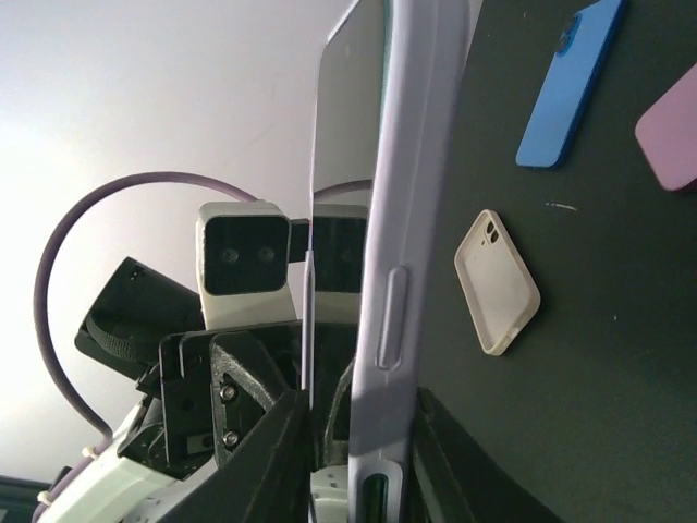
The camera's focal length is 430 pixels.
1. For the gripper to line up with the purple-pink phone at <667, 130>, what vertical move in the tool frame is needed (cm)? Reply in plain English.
A correction of 3.2 cm up.
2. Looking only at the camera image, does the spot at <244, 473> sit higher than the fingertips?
No.
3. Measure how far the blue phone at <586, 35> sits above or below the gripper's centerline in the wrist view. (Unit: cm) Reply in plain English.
Just 8.9 cm up.
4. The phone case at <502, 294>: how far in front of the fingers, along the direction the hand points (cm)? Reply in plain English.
Still 27.5 cm.
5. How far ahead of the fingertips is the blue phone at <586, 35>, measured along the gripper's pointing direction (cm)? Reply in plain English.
Estimated 34.8 cm.
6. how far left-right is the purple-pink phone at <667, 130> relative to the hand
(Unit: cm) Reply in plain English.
Roughly 19.3 cm right for the purple-pink phone at <667, 130>.
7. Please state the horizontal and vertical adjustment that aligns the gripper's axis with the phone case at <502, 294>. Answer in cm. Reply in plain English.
To center the phone case at <502, 294> on the tool axis, the gripper moves 14.0 cm right and 12.8 cm down.
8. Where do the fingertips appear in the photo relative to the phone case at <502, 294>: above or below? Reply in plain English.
The fingertips appear below the phone case at <502, 294> in the photo.
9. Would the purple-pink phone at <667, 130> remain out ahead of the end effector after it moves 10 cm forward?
yes
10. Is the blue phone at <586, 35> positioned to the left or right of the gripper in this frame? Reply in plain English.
Should be right.
